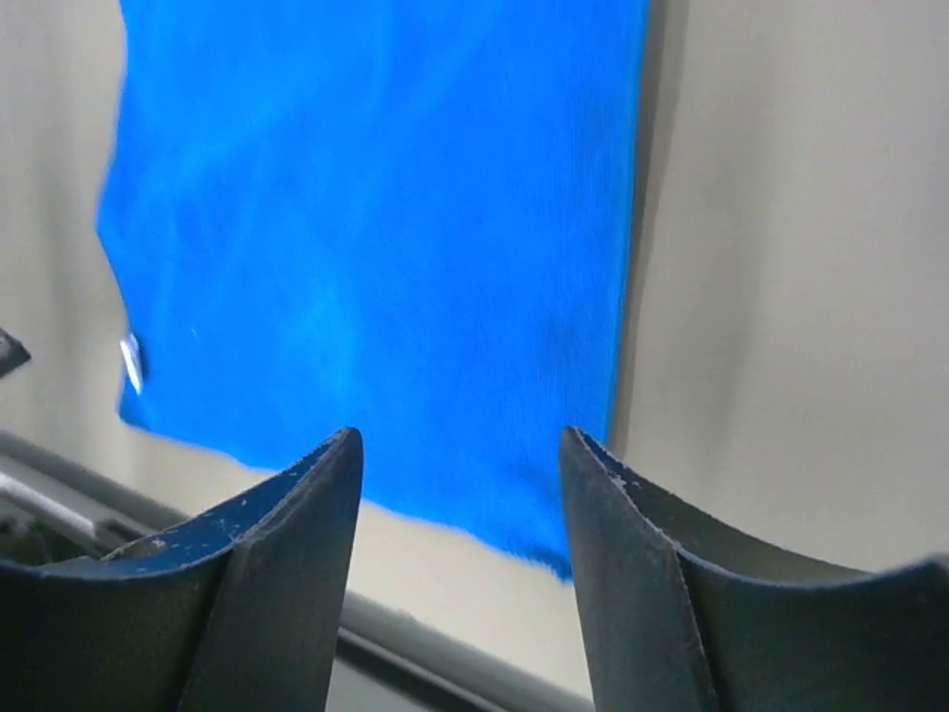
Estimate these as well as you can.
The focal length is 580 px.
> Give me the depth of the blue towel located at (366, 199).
The blue towel located at (366, 199) sits about 24.1 cm away.
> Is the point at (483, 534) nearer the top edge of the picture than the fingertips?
No.
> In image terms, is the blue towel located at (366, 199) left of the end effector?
Yes
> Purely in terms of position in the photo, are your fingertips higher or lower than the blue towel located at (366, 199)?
In the photo, the fingertips appear lower than the blue towel located at (366, 199).
